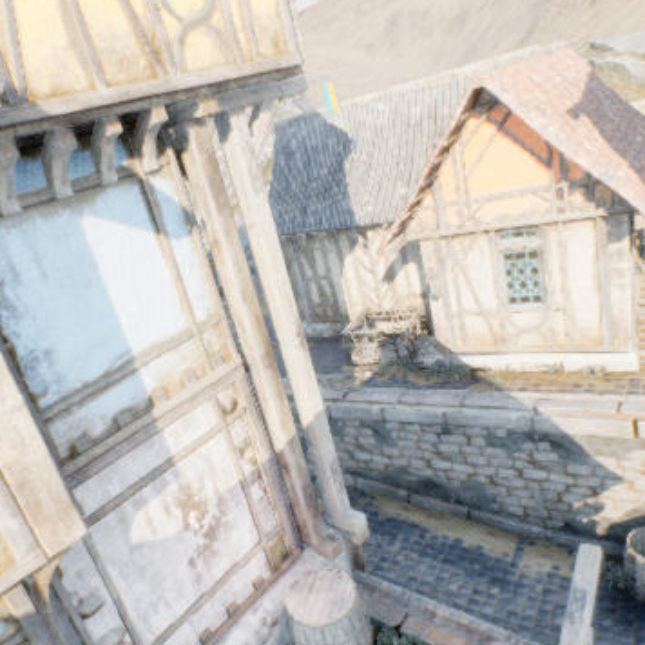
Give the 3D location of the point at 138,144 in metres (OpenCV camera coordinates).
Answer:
(-1.84, -1.74, 5.75)

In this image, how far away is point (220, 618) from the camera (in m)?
6.84

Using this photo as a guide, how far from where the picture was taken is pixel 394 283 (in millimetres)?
16913

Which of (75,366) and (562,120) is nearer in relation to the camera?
(75,366)

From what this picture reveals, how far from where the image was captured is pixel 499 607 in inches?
442

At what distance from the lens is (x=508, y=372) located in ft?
44.6

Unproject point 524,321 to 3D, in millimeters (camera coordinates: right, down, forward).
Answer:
(4371, 43, 13172)

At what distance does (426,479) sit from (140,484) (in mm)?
9142

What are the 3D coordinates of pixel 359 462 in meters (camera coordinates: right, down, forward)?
(0.88, 3.58, 14.46)

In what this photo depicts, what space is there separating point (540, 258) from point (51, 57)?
1031 centimetres

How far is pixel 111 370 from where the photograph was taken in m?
5.65

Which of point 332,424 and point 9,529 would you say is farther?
point 332,424

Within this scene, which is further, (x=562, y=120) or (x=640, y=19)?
(x=640, y=19)

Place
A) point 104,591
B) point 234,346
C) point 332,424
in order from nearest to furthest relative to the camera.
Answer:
point 104,591, point 234,346, point 332,424

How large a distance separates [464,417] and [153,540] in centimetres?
796

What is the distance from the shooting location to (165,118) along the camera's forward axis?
5535 millimetres

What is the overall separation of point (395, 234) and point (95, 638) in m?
9.67

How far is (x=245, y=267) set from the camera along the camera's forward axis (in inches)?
266

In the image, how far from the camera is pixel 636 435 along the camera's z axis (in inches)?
428

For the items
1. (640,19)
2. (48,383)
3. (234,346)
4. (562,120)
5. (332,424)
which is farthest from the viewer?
(640,19)

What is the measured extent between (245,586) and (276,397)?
2.47m

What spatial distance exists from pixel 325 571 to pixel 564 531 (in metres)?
7.38

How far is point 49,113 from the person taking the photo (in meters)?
4.53
